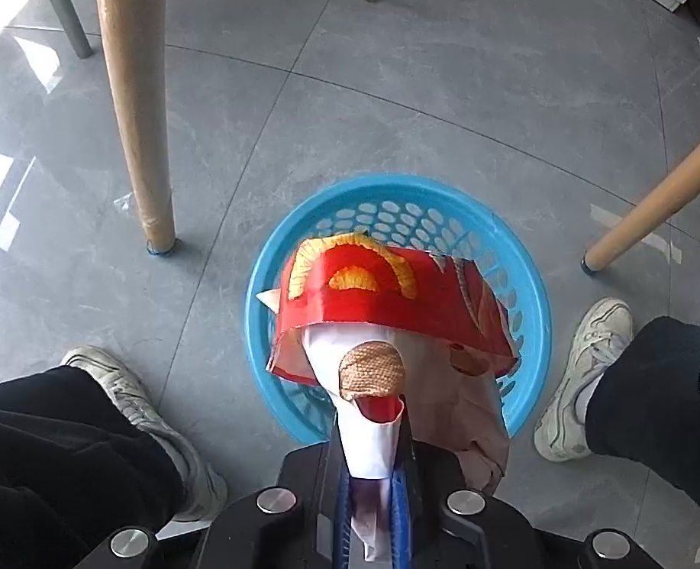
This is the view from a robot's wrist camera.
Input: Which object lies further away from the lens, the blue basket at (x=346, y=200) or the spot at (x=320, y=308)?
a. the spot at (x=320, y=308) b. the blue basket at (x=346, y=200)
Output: b
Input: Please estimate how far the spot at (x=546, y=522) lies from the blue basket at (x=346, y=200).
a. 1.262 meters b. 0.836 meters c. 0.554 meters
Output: c
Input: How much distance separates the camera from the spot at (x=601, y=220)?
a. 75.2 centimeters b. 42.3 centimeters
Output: a
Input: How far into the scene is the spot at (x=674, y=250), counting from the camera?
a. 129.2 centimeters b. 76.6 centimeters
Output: b
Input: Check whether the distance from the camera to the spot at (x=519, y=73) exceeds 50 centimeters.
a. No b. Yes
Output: b
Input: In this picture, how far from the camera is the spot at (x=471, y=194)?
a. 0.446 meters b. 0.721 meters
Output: b
